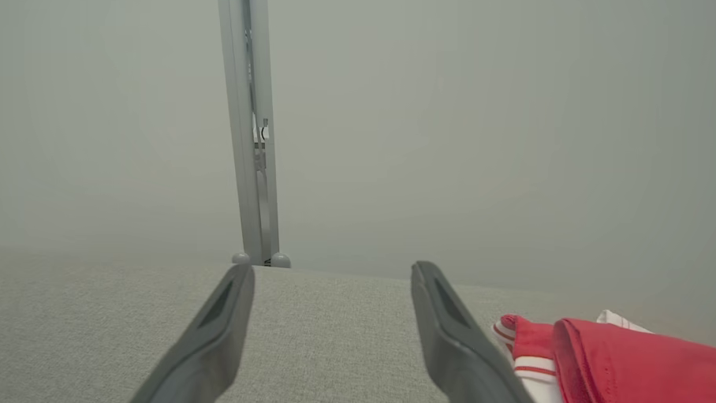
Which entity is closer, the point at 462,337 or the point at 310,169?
the point at 462,337

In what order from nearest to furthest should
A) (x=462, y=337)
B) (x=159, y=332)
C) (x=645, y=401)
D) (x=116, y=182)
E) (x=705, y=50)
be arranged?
(x=462, y=337) < (x=645, y=401) < (x=159, y=332) < (x=705, y=50) < (x=116, y=182)

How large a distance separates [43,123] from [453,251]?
2.720ft

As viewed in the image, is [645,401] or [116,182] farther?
[116,182]

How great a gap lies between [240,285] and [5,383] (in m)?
0.290

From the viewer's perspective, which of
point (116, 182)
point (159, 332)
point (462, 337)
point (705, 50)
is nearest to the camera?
point (462, 337)

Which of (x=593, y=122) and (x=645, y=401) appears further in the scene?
(x=593, y=122)

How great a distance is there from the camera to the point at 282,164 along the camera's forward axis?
2.348ft

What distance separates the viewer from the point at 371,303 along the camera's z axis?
379 millimetres

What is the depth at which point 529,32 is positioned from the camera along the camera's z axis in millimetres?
609

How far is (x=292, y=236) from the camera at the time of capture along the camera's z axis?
0.756m

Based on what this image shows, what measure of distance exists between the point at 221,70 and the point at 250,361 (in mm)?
541

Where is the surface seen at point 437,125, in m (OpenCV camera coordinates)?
(0.127, -0.122, 0.661)

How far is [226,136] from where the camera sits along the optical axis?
0.701 metres

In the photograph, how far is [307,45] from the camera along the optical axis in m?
0.651

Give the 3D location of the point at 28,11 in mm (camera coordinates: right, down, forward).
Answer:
(-590, -344, 668)

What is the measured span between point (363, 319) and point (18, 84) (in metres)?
0.825

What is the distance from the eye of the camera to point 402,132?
2.201 ft

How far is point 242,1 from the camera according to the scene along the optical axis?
649 mm

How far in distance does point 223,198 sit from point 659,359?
67.7cm

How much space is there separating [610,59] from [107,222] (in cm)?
94.2

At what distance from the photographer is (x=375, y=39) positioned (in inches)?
25.05

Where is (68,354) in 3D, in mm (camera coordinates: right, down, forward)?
(-228, 119, 276)
